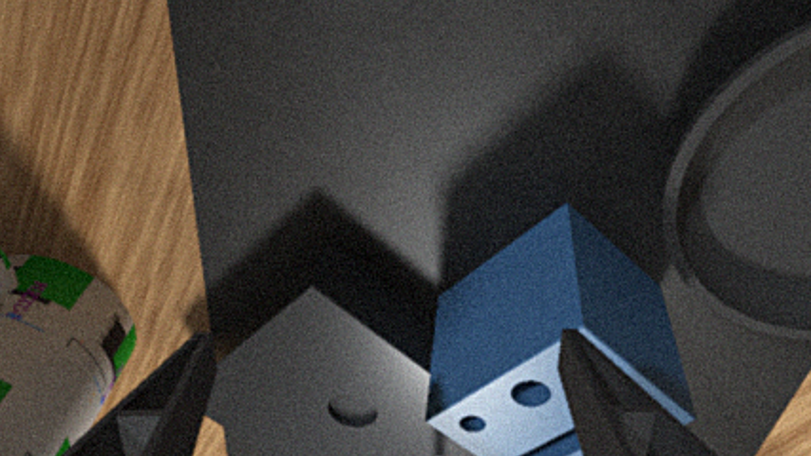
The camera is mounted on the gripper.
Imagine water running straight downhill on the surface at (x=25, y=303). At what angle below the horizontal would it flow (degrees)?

89°

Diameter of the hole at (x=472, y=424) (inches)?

0.3 inches

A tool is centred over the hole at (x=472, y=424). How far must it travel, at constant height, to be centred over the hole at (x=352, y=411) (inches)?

2.4 inches

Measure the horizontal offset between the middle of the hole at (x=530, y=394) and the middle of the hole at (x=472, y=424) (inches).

0.9 inches

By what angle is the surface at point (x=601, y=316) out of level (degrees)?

90°

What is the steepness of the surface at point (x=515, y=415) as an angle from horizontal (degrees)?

1°

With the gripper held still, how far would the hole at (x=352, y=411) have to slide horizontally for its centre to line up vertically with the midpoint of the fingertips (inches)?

4.5 inches

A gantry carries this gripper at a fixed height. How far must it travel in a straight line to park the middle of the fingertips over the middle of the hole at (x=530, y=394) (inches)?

2.6 inches

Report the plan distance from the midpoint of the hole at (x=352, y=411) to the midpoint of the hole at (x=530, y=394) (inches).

3.3 inches

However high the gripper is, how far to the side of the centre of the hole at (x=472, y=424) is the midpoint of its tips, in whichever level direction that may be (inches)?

2.9 inches

